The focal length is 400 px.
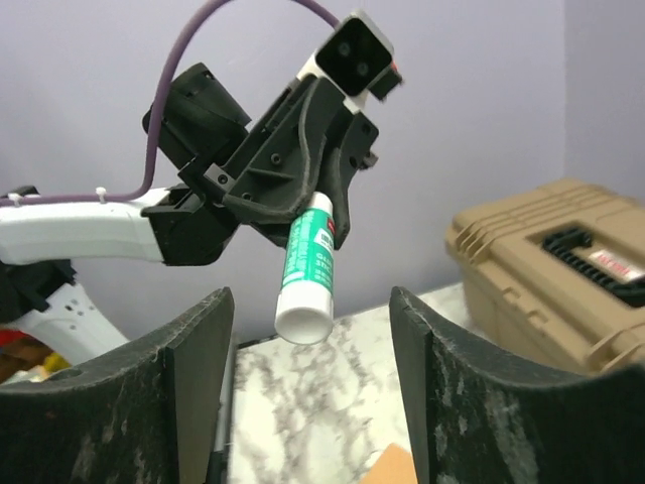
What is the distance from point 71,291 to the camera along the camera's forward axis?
46.1 cm

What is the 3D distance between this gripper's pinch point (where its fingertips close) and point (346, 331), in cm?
64.7

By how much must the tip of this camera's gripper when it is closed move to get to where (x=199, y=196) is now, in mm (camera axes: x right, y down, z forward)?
(-101, -60, 183)

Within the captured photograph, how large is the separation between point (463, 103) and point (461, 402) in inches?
28.73

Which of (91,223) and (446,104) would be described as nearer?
(91,223)

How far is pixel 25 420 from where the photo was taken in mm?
49

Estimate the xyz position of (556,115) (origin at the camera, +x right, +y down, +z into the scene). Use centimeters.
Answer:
(43.7, -24.4, 73.8)

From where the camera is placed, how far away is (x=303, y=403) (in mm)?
650

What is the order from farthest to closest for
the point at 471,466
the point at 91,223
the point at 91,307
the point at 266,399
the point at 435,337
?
the point at 266,399 > the point at 91,307 > the point at 91,223 > the point at 435,337 > the point at 471,466

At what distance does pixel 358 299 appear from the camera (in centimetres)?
85.9

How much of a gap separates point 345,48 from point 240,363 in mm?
656

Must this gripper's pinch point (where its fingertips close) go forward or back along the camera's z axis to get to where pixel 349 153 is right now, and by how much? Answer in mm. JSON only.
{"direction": "forward", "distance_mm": 93}

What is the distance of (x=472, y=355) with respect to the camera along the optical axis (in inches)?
3.24

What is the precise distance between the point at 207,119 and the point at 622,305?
0.416 m

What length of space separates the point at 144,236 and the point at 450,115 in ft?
1.885

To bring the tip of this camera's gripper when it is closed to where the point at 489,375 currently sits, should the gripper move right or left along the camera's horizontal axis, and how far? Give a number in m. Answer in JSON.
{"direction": "right", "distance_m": 0.034}

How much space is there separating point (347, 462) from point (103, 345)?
0.357m

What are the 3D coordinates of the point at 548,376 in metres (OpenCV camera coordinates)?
(0.038, 0.022, 0.066)

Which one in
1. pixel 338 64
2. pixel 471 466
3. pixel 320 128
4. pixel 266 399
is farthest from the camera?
pixel 266 399

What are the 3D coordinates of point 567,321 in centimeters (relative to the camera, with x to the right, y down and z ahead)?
(25.3, 7.9, 40.8)

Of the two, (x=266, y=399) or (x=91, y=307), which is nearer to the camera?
(x=91, y=307)

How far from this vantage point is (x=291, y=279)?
0.138 meters

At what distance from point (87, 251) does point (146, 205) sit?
3.48 inches

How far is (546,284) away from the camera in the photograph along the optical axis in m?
0.436

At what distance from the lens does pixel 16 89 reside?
1.947ft

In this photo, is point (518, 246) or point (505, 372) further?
point (518, 246)

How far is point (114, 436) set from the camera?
6.6 centimetres
